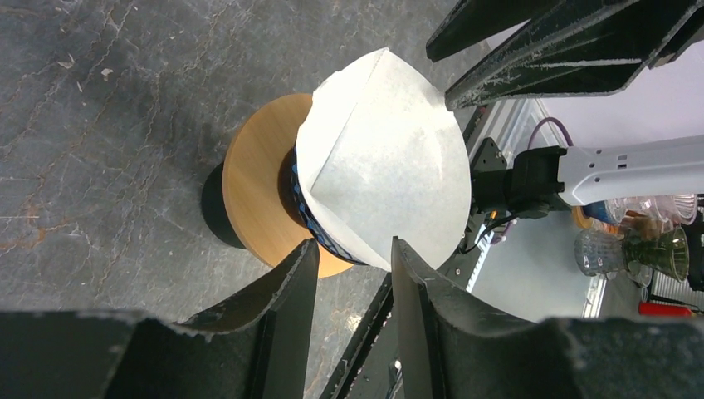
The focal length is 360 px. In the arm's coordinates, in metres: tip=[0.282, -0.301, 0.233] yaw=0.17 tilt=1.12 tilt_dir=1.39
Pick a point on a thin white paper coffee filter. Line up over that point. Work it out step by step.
Thin white paper coffee filter: pixel (379, 145)
Where the gripper would land: (344, 245)
Gap right in the picture: about 0.029 m
Gap up in the picture: about 0.052 m
Picture right, in the arm's axes = (cos(yaw), sin(yaw)) = (cos(0.17), sin(0.17)) = (0.986, 0.169)
Picture up, in the arm's axes = (-sin(yaw), cos(yaw)) = (-0.169, 0.986)
Move = gap right * picture right + gap up * picture up = 0.029 * (0.986, 0.169) + 0.052 * (-0.169, 0.986) = (0.020, 0.056) m
Target = tip + move = (0.282, -0.301) + (0.020, 0.056) = (0.302, -0.245) m
Distance to move = sqrt(0.020^2 + 0.056^2) = 0.059 m
Already lined up (within 0.02 m)? 0.059 >= 0.02, so no
